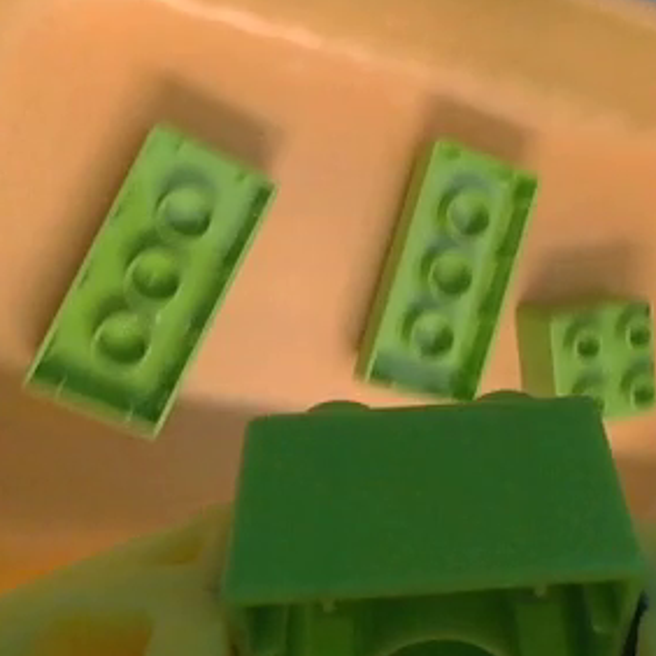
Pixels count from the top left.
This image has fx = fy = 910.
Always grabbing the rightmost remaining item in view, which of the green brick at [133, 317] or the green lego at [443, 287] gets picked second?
the green brick
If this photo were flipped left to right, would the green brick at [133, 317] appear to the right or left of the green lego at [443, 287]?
right
